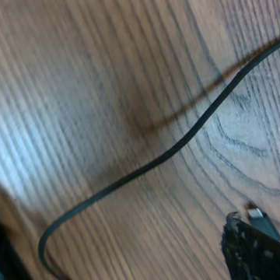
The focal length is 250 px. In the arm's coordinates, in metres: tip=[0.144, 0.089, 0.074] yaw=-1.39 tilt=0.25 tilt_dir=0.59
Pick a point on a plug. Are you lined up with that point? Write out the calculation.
Plug: at (257, 214)
Going straight down, the gripper lands at: (121, 161)
Error right in the picture: about 0.094 m
Error up in the picture: about -0.032 m
Picture right, in the arm's axes = (cos(yaw), sin(yaw)) = (cos(-1.39), sin(-1.39)) = (0.180, -0.984)
Picture up, in the arm's axes = (-sin(yaw), cos(yaw)) = (0.984, 0.180)
Move = error right * picture right + error up * picture up = 0.094 * (0.180, -0.984) + (-0.032) * (0.984, 0.180) = (-0.015, -0.098) m
Target = tip + move = (0.144, 0.089) + (-0.015, -0.098) = (0.129, -0.009) m
Length of the move = sqrt((-0.015)^2 + (-0.098)^2) = 0.099 m
Lined up (within 0.02 m)? 0.099 >= 0.02, so no
